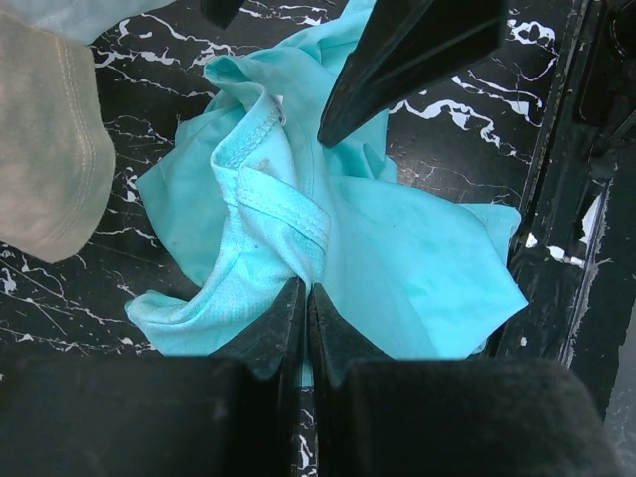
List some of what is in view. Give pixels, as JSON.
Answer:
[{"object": "neck band", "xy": [283, 204]}]

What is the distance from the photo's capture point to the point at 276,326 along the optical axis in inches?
3.82

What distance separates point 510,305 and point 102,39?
407 mm

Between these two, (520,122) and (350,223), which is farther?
(520,122)

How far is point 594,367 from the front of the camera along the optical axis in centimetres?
36.2

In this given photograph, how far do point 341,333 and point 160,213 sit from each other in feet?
0.843

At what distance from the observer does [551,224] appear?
1.209 ft

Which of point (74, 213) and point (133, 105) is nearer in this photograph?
point (74, 213)

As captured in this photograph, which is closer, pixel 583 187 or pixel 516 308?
pixel 516 308

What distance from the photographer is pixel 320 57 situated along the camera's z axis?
0.335 m

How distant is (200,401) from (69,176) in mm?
196

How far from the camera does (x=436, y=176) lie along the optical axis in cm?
36.1

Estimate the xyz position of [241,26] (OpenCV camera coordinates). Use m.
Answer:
(-0.063, -0.197, 0.354)

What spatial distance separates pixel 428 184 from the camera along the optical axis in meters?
0.359

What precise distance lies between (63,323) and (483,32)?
36.2 centimetres

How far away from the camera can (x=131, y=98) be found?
0.343 meters

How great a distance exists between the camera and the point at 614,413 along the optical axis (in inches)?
14.25

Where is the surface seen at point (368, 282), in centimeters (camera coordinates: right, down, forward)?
(4.1, 3.0, 27.8)
